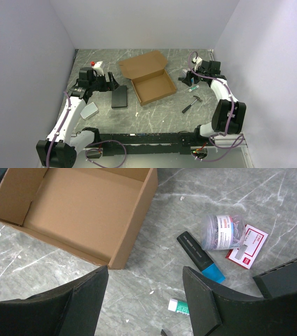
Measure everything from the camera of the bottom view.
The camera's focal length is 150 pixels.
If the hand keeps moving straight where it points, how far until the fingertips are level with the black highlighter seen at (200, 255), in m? 0.079 m
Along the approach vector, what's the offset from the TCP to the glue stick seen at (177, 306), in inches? 0.4 in
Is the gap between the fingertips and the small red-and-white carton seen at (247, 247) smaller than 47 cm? Yes
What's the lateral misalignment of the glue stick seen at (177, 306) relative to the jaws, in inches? 2.0 in right
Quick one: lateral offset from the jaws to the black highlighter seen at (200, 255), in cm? 8.9 cm right
